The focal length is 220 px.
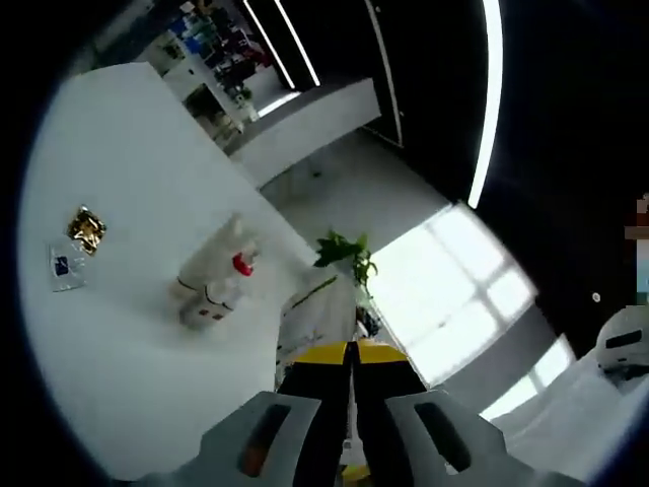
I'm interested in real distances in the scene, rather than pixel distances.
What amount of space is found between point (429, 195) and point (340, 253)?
84.88 inches

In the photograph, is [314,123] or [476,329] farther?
[314,123]

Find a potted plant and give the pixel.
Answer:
(346, 256)

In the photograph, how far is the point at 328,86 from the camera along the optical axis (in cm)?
230.4

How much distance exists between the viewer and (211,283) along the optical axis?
25.2 cm

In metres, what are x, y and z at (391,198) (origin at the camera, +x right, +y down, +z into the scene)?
(0.640, -0.699, 2.828)

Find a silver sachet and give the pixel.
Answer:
(63,266)

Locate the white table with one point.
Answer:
[123, 172]

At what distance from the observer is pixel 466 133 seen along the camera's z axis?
207.9 cm

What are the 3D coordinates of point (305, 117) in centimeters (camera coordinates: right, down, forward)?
(-49.4, -166.3, 229.7)

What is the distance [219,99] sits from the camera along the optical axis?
61.94 inches

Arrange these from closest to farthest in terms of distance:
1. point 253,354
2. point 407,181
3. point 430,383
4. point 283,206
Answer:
point 253,354
point 430,383
point 407,181
point 283,206

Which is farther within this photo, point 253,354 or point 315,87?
point 315,87

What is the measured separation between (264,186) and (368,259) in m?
2.945

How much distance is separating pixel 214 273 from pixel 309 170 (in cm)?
335.0

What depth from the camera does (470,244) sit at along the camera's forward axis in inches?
91.91

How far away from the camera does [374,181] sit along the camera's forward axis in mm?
3003

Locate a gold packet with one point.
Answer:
(86, 226)

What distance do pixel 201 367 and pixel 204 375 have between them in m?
0.013

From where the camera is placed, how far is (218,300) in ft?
0.837

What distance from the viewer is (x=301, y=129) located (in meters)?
2.412
